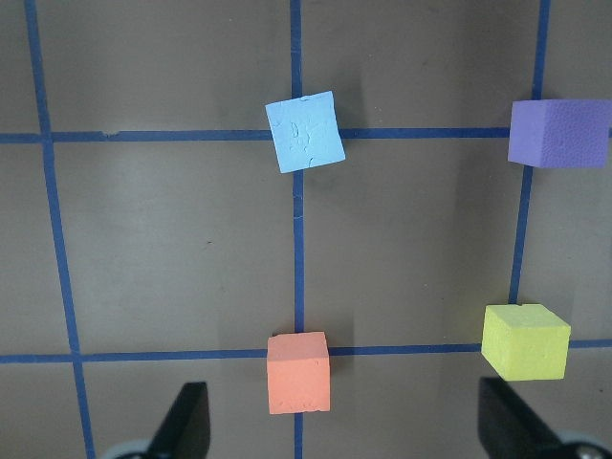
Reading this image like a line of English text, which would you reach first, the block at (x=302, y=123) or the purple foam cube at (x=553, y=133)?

The block.

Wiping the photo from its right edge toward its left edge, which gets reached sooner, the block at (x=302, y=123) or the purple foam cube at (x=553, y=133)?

The purple foam cube.

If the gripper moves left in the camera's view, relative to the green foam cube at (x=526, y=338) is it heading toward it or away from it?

Away from it.

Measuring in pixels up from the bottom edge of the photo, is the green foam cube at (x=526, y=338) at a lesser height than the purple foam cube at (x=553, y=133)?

Yes.

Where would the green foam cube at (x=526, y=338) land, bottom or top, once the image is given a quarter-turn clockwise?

Bottom.

